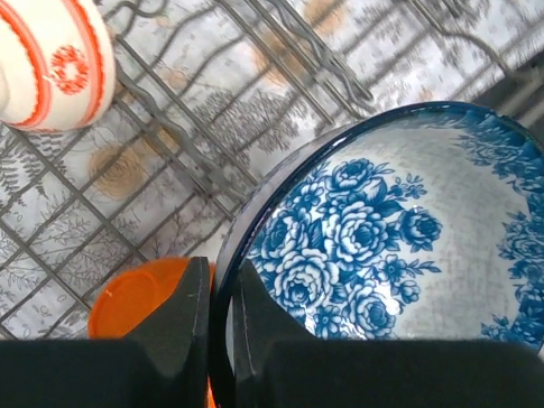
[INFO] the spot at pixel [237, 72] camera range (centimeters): 35
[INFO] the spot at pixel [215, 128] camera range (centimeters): 35
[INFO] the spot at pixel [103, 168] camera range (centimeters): 34
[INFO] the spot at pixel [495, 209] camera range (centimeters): 17
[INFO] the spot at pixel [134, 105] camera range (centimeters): 34
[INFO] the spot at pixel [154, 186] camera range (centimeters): 35
